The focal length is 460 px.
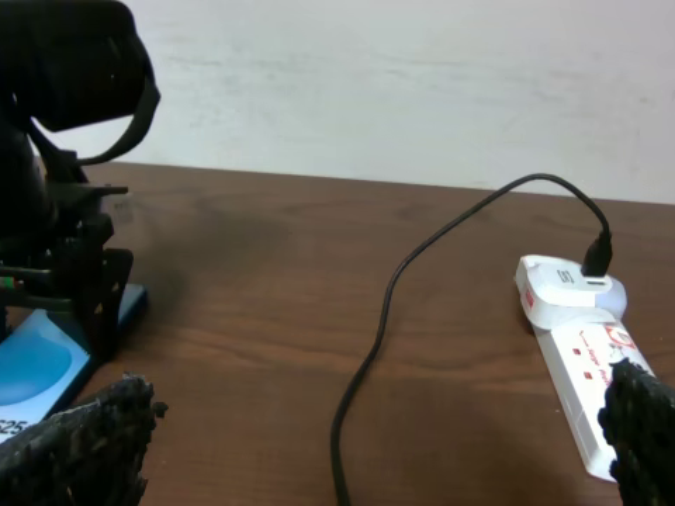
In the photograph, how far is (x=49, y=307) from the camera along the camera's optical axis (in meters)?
0.258

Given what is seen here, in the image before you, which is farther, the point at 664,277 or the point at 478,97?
the point at 478,97

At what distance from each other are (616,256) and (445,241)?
179 millimetres

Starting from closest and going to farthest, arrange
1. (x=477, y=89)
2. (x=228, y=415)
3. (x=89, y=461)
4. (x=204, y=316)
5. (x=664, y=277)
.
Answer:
1. (x=89, y=461)
2. (x=228, y=415)
3. (x=204, y=316)
4. (x=664, y=277)
5. (x=477, y=89)

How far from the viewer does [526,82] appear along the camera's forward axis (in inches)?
20.45

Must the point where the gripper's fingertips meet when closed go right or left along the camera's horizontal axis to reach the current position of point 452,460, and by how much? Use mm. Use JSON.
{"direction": "right", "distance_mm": 62}

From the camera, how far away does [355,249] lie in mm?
465

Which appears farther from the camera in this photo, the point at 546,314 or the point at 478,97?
the point at 478,97

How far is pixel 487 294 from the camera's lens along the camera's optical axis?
0.401 m

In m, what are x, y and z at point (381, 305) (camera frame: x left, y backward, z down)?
(-0.038, -0.386, 0.045)

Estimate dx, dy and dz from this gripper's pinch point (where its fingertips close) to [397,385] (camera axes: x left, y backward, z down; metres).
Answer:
(-0.036, -0.217, 0.057)

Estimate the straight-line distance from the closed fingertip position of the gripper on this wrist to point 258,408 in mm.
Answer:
220

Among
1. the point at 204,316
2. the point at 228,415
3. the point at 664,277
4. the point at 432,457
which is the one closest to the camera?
the point at 432,457

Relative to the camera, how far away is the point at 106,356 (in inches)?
12.88

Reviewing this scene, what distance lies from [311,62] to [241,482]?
459 mm

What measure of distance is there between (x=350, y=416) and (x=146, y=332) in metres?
0.174

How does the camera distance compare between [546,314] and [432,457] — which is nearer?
[432,457]

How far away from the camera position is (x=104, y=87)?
0.775 ft

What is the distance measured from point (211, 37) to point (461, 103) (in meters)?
0.309

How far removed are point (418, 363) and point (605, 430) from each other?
24.0cm

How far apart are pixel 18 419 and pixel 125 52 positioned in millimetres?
220

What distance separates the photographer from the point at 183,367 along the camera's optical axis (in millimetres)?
327

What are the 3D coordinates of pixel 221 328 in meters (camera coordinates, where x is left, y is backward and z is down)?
(0.090, -0.362, 0.059)

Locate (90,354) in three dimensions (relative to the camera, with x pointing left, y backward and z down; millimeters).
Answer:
(162, -310, 67)

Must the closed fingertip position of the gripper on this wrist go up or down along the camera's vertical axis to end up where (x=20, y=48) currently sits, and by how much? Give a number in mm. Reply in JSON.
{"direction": "up", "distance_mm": 127}

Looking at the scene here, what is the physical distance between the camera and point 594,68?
1.645 feet

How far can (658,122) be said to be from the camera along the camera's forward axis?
0.521m
